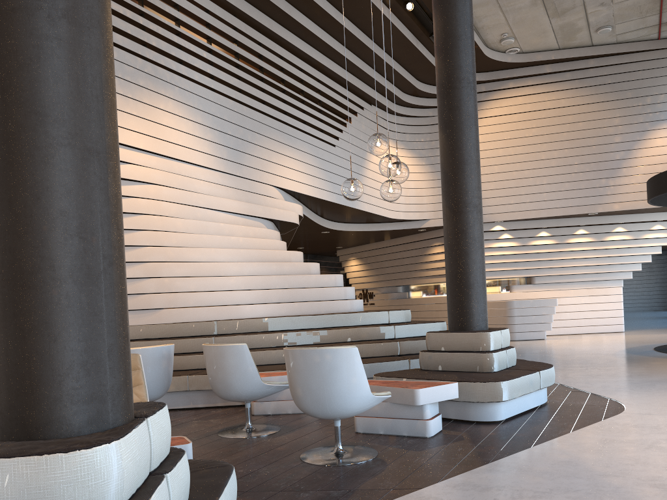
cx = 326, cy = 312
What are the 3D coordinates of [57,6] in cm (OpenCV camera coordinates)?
(-71, -81, 151)

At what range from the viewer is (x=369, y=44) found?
10272mm

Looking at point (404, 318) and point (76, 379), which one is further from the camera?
point (404, 318)

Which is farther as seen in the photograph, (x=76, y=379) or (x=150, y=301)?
(x=150, y=301)

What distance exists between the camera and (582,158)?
40.6ft

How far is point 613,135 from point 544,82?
186cm

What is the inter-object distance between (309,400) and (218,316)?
3422mm

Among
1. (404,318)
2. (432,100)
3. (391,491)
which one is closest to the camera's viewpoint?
(391,491)

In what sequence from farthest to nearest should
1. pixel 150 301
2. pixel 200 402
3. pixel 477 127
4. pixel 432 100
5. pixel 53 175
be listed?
pixel 432 100
pixel 150 301
pixel 200 402
pixel 477 127
pixel 53 175

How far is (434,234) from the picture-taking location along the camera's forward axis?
14.0 metres

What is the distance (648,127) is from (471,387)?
33.7 ft

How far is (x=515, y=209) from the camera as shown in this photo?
1277 centimetres

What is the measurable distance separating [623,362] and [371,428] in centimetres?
523

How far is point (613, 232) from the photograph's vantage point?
13230 mm

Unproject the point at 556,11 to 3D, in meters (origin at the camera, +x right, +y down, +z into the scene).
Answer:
(4.18, -5.47, 10.45)

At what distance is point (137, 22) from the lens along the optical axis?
21.3ft

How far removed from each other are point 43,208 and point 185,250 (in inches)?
214

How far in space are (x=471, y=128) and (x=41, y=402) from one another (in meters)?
4.80

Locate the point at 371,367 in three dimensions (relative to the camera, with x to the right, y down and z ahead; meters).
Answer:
(0.49, 0.60, 6.25)

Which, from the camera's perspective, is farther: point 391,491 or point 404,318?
point 404,318

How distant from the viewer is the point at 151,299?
6.57 m

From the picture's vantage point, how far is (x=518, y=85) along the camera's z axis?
41.2ft

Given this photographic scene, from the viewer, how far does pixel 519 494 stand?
2.94m
